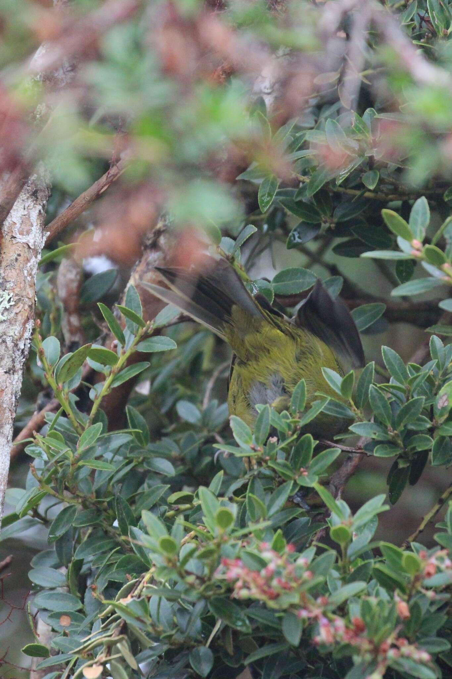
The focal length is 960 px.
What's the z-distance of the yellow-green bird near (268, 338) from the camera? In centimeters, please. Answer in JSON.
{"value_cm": 46.1}

